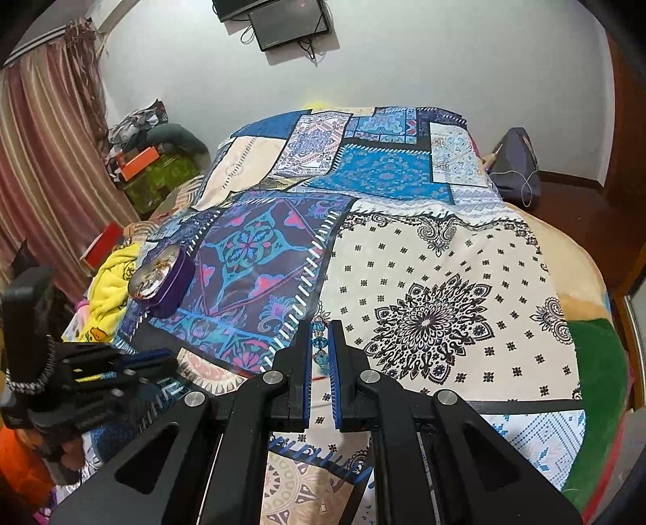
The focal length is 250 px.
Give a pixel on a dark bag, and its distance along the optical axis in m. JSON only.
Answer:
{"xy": [517, 166], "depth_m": 0.873}

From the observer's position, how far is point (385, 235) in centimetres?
24.7

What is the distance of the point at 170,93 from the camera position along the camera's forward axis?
1246 millimetres

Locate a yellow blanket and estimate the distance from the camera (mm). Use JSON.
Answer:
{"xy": [109, 279], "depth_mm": 480}

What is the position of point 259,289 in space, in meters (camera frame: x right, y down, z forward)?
(-0.058, 0.023, 0.256)

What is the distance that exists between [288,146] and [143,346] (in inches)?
24.19

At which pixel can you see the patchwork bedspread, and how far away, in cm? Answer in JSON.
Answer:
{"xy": [424, 283], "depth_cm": 21.0}

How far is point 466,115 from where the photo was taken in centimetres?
101.2

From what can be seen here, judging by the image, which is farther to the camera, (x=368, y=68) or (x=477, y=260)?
(x=368, y=68)

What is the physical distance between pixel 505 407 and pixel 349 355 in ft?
0.31

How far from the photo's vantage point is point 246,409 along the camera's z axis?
6.2cm

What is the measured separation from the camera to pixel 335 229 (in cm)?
26.8

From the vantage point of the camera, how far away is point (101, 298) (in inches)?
17.87

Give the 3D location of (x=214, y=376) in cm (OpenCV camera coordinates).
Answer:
(-9.0, 9.9, 19.6)

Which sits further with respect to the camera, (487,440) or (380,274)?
(380,274)

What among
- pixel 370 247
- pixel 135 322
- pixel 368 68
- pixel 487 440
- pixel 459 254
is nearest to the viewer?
pixel 487 440

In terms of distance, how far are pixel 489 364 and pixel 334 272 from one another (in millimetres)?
167

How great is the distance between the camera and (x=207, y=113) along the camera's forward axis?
136.1 centimetres

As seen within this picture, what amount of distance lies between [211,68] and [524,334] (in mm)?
1818

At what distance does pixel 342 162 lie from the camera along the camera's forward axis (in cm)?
55.0
